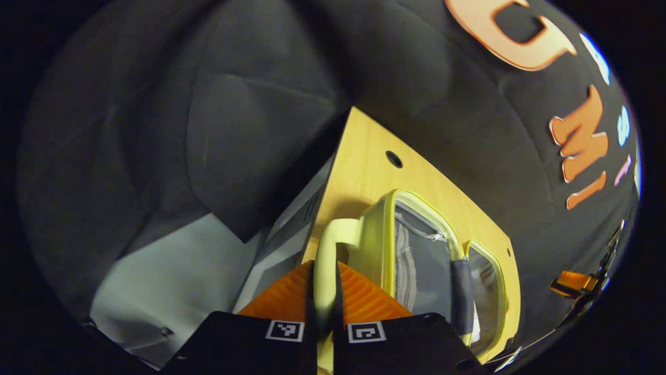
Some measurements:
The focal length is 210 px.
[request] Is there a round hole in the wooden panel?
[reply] Yes, there is a dark hole near its top.
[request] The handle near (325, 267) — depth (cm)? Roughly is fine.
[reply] 12 cm
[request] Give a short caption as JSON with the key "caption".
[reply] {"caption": "Robot gripper grasping a yellow bag handle"}
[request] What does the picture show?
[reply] A gripper with orange fingers holds the handle of a yellow-trimmed bag with see-through panels, next to a light wooden panel and dark fabric.
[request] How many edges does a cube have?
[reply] Twelve edges
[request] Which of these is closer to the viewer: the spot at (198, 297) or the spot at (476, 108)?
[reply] the spot at (476, 108)
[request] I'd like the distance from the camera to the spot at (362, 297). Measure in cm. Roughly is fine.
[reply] 10 cm
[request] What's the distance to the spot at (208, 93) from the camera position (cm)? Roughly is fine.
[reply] 38 cm
